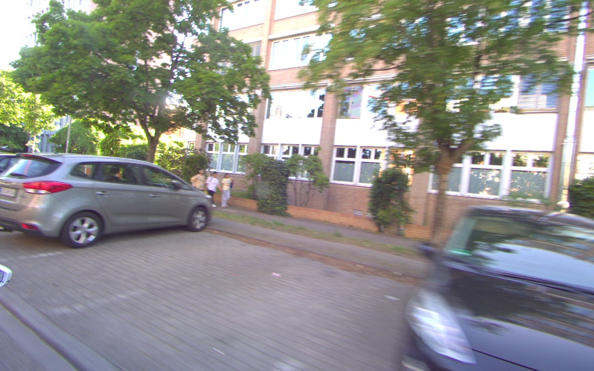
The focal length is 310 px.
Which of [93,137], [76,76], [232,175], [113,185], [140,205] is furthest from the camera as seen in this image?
[93,137]

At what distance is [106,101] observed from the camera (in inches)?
449

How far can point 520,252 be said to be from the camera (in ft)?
13.0

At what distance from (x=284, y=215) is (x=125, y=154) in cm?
1553

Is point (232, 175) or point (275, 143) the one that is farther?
point (232, 175)

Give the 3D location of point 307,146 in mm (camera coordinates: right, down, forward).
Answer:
(555, -2903, 19349)

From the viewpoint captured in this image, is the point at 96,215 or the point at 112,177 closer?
the point at 96,215

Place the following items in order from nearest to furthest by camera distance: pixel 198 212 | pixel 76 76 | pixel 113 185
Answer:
pixel 113 185, pixel 198 212, pixel 76 76

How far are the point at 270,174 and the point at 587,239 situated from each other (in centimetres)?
1165

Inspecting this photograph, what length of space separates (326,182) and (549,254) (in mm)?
12395

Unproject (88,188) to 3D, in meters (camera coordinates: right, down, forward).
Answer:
(-3.63, -0.09, 5.28)

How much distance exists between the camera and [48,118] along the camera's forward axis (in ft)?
65.6

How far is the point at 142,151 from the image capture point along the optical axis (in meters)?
19.6

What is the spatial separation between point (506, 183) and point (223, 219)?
12.5 metres

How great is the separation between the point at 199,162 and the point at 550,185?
16.7 m

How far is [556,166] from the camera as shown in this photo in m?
12.5

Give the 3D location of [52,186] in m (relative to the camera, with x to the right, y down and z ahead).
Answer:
(-3.94, -0.12, 4.89)

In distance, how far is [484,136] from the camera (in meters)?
7.96

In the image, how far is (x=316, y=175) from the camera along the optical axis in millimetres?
15091

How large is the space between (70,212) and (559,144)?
1641cm

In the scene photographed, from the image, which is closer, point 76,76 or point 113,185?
point 113,185

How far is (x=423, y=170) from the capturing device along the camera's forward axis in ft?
25.4

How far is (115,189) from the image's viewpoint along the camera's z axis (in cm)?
572
